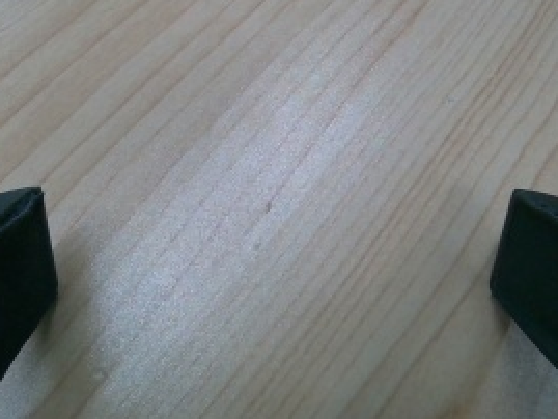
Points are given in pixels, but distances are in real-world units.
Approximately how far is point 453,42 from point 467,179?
43 mm

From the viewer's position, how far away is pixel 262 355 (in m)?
0.091

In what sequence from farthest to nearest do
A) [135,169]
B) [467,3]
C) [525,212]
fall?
[467,3] > [135,169] > [525,212]

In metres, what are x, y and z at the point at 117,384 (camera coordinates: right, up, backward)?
(-0.032, -0.035, -0.086)

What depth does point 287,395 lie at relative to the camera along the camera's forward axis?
0.089 m

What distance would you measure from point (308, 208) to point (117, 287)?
4.6 cm

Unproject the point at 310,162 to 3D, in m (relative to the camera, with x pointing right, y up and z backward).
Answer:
(0.007, 0.011, -0.109)

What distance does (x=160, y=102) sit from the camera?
0.113 meters

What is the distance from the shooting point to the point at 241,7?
12.7 centimetres

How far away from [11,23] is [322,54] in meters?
0.086

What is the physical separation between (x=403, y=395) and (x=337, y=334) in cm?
1.7

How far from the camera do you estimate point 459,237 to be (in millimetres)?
105

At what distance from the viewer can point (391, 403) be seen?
90 millimetres

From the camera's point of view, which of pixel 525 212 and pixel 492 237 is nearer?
pixel 525 212

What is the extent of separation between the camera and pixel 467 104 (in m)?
0.120

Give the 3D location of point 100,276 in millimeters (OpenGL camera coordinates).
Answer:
(-38, -15, -94)

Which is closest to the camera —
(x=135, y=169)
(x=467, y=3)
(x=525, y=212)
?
(x=525, y=212)

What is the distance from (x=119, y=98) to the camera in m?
0.112

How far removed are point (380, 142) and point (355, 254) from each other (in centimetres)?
3.0

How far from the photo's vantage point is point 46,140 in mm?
106

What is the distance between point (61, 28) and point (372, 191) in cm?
9.4

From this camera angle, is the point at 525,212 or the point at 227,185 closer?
the point at 525,212

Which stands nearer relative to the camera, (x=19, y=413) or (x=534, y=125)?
(x=19, y=413)
